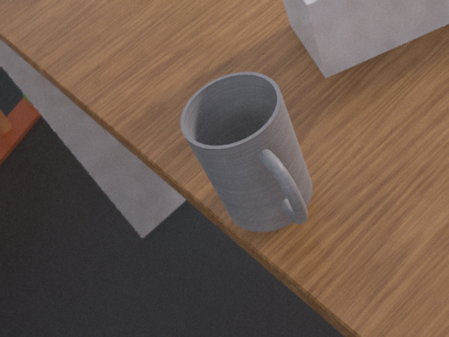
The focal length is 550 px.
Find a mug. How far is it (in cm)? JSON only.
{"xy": [248, 159], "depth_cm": 38.6}
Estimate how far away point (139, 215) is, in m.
1.664
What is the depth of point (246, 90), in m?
0.433
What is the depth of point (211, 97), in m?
0.433
